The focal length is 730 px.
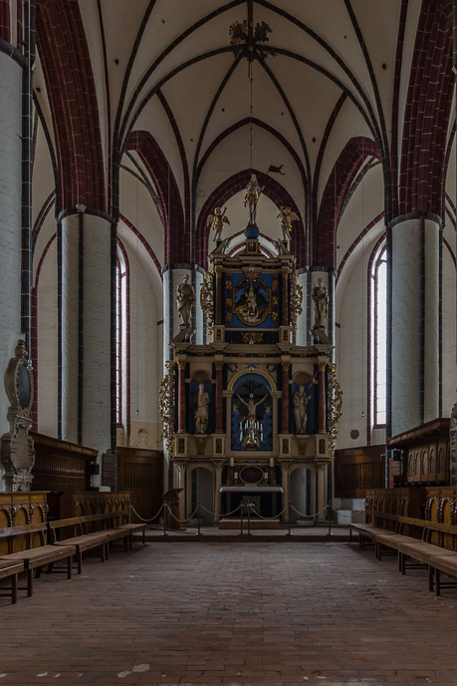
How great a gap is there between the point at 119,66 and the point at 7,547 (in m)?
14.6

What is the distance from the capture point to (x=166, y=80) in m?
21.5

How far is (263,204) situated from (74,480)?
17.6 metres

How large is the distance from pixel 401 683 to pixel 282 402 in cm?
1612

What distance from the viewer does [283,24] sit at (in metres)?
21.3

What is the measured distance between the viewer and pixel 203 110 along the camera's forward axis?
2471 centimetres

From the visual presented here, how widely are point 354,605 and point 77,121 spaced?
1517 centimetres

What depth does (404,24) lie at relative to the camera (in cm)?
1774

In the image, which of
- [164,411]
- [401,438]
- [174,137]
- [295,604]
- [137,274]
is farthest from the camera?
[137,274]

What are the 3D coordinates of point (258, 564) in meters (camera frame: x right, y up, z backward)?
(0.41, -3.02, -9.76)

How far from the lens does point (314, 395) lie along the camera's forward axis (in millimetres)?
20044

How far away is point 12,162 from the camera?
1188 cm

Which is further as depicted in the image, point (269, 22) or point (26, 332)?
point (269, 22)

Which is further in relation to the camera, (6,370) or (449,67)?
(449,67)

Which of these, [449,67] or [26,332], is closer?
[26,332]

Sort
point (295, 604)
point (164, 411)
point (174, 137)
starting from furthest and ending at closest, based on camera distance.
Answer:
point (174, 137) > point (164, 411) > point (295, 604)

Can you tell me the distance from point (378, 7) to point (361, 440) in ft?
54.2

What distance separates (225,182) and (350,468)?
1108cm

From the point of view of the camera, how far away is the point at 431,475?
45.0 feet

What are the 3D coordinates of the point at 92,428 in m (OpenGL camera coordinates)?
(-3.29, -2.07, -17.60)

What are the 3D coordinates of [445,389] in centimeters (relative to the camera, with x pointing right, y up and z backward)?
(854, -183, -2847)

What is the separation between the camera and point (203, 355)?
65.6 feet

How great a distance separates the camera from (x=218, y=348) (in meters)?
19.9
